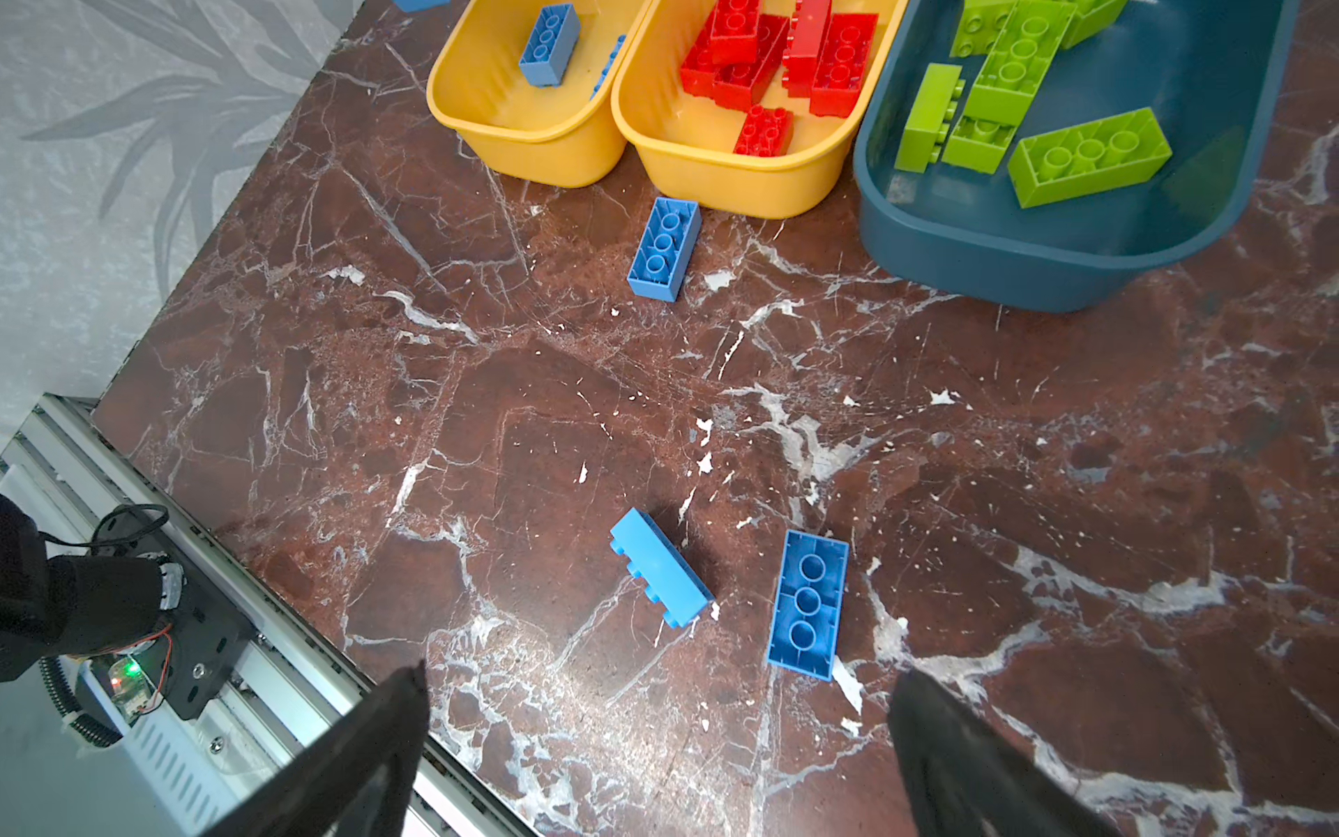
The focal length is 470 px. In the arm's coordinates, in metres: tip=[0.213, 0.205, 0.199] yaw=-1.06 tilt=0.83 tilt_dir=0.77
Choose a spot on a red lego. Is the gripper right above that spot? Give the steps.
Red lego: pixel (844, 62)
Going straight down, the gripper lands at: (740, 627)
Error right in the picture ≈ 0.096 m
Error up in the picture ≈ 0.339 m
Picture right, in the arm's axes = (cos(yaw), sin(yaw)) = (cos(-1.06), sin(-1.06)) = (0.489, -0.872)
Picture up, in the arm's axes = (-sin(yaw), cos(yaw)) = (0.872, 0.489)
Move = error right × picture right + error up × picture up = 0.096 × (0.489, -0.872) + 0.339 × (0.872, 0.489) = (0.343, 0.082) m
Goal = tip + move = (0.213, 0.205) + (0.343, 0.082) = (0.556, 0.287) m
Length of the move = √(0.343² + 0.082²) = 0.353 m
Lined up (within 0.02 m)? 0.353 ≥ 0.02, so no
